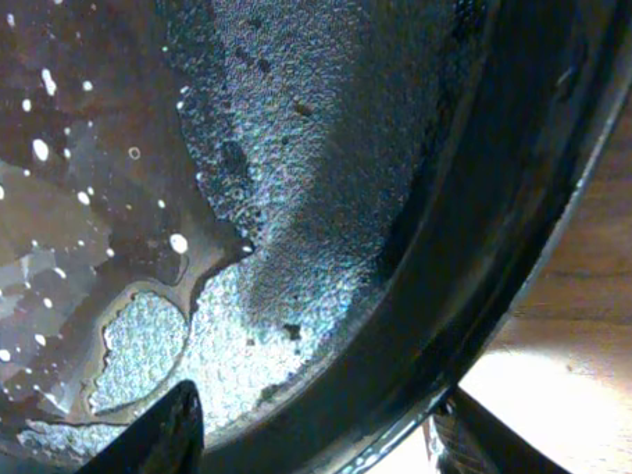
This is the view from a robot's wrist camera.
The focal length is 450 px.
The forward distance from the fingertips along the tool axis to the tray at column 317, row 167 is 0.016 meters.
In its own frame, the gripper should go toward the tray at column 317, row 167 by 0.004 meters right and 0.049 meters up.
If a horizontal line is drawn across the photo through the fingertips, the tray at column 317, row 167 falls above it.
